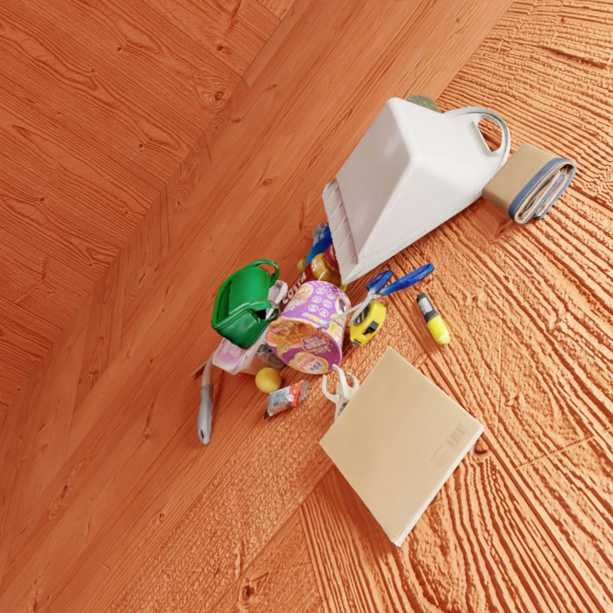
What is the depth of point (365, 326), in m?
1.04
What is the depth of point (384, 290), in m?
1.03
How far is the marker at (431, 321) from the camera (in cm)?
95.2
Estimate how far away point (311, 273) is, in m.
1.17
